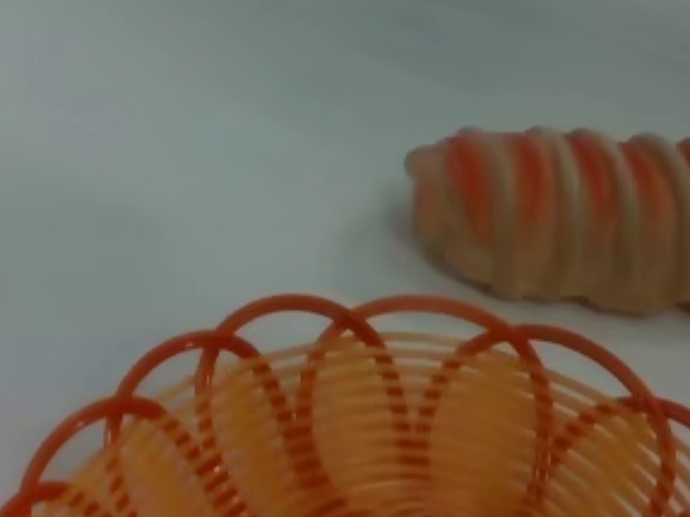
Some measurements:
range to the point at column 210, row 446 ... 29.8 centimetres.
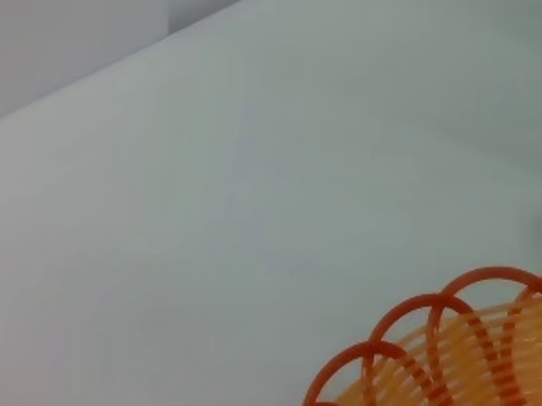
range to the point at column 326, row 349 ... 36.1 centimetres.
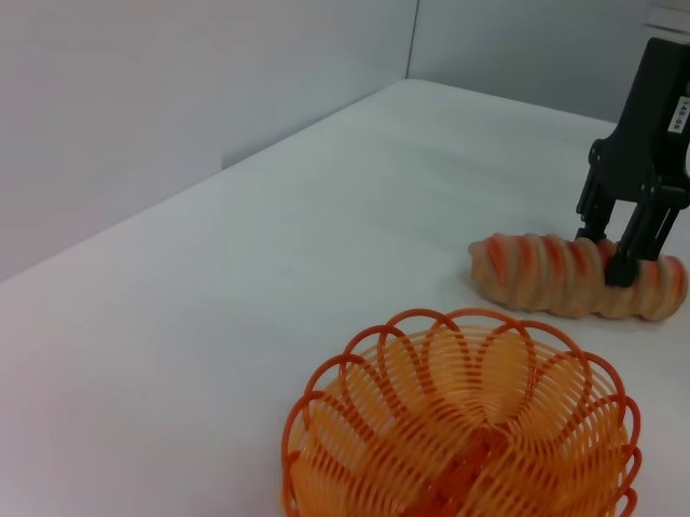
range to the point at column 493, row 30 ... 74.3 centimetres.
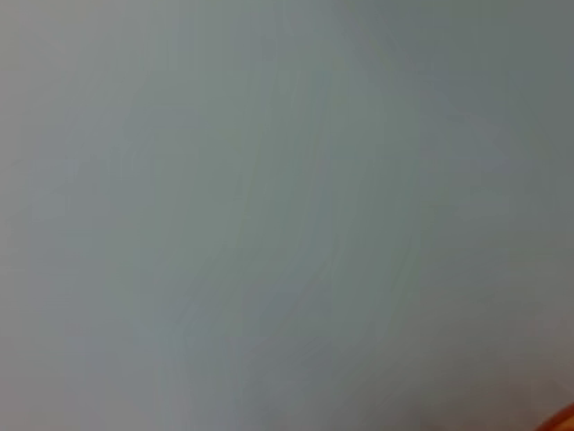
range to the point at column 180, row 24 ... 25.1 centimetres.
